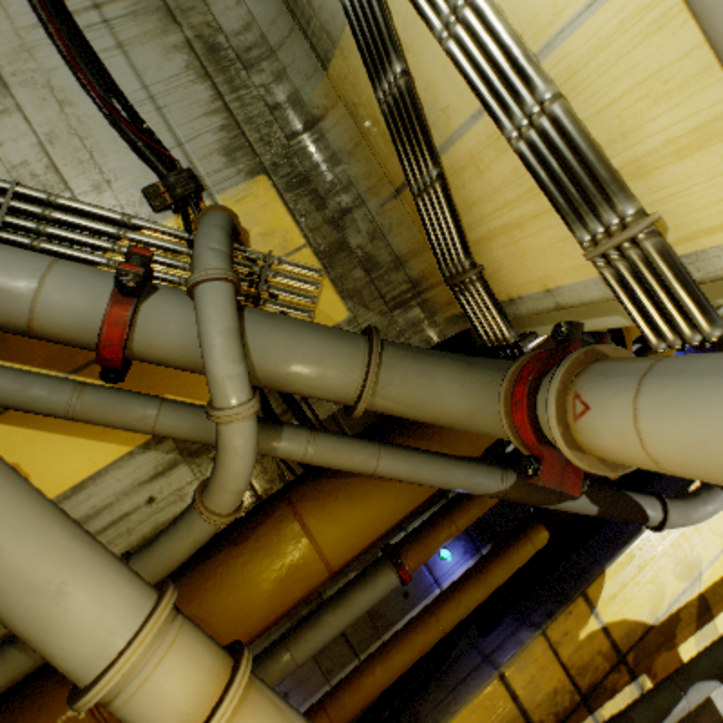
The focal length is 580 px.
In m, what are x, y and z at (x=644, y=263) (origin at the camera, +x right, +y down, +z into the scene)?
(1.20, -0.42, 2.36)

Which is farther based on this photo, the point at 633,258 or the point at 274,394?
the point at 274,394

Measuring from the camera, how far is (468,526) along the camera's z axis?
209 inches

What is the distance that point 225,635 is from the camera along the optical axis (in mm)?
4111

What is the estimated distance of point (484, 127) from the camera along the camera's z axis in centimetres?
295

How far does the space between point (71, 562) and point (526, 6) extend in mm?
3310

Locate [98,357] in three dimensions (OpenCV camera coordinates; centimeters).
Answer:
(-154, -5, 355)

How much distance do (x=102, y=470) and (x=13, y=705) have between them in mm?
1370

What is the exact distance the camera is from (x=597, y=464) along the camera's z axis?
9.43 ft

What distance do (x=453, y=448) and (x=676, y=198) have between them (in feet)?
8.95

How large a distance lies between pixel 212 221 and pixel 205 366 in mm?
1020

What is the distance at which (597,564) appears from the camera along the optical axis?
17.1 ft

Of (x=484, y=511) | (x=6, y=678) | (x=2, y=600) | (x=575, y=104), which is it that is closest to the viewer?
(x=575, y=104)

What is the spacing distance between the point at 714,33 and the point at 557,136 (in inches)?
36.8

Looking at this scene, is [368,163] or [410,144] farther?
[368,163]

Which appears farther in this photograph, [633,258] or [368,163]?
[368,163]

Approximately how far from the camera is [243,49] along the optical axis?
440cm

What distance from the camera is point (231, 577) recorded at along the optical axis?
4.14 meters

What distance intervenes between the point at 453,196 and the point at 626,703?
447 cm

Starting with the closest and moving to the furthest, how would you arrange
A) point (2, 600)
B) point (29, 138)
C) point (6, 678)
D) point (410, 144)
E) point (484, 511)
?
point (2, 600)
point (410, 144)
point (6, 678)
point (29, 138)
point (484, 511)

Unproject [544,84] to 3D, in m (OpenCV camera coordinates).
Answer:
(0.77, -1.17, 2.25)

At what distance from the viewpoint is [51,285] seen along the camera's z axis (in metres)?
3.42

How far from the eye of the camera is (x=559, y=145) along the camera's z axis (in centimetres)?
236
